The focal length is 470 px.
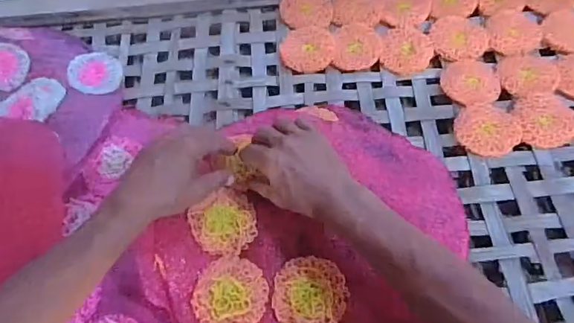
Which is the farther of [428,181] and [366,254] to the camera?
[428,181]

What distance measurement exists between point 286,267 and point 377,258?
11.4 cm

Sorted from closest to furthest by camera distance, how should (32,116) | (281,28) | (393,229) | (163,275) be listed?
(393,229), (163,275), (32,116), (281,28)

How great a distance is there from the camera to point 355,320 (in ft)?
1.544

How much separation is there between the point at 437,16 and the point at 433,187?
11.26 inches

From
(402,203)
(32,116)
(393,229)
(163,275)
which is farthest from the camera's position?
(32,116)

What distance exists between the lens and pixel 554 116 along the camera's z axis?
59.9 cm

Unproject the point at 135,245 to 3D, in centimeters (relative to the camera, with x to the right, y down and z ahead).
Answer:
(-15.6, 8.7, 48.1)

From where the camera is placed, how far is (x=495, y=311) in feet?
1.203

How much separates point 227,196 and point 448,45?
1.265 ft

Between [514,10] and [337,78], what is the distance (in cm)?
28.7

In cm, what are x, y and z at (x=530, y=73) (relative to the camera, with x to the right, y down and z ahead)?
(33.2, -12.0, 63.6)

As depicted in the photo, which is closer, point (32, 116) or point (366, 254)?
point (366, 254)

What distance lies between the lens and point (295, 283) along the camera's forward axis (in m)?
0.492

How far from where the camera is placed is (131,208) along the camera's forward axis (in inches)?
17.02

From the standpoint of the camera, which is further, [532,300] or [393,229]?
[532,300]

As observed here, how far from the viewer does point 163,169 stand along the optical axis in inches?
17.65

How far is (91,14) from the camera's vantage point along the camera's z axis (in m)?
0.731

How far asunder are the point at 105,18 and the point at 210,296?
48.3 cm

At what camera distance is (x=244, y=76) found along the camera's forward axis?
0.661 metres

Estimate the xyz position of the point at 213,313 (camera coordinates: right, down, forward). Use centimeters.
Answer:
(-7.4, 15.5, 47.4)

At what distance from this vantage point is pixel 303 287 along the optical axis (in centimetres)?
48.9

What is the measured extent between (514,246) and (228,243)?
1.061ft
